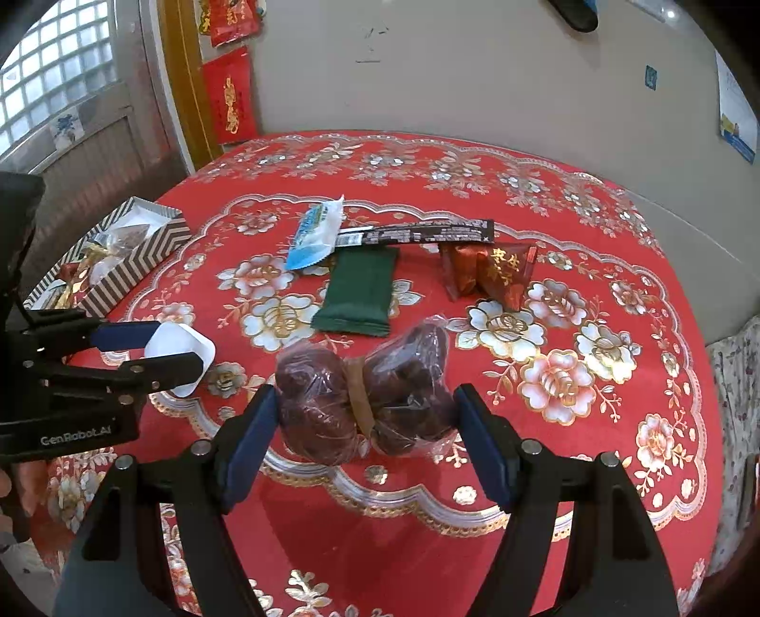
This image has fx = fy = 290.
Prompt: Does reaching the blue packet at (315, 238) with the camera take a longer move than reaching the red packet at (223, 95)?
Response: no

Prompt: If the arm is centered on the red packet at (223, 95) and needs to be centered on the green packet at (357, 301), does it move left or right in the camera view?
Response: right

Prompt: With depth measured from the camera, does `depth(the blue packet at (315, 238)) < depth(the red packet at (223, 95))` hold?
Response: yes

